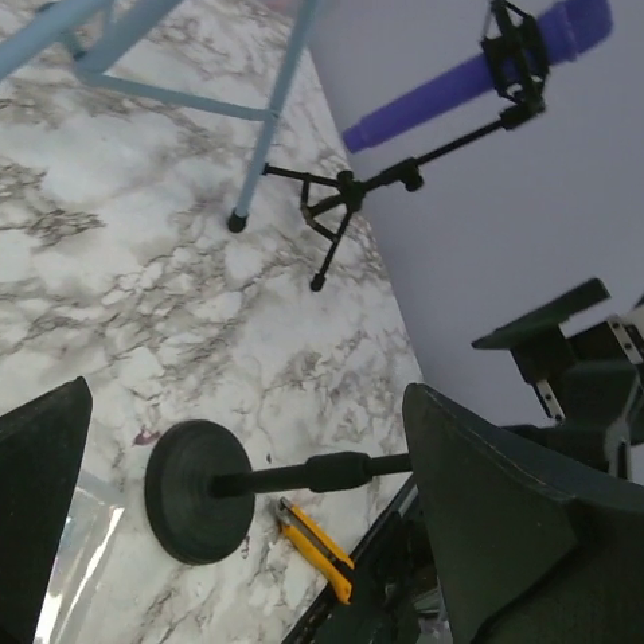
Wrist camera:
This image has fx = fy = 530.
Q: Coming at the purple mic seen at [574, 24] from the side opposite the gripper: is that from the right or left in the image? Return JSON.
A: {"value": "right"}
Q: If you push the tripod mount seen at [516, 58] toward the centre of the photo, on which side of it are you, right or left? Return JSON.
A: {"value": "right"}
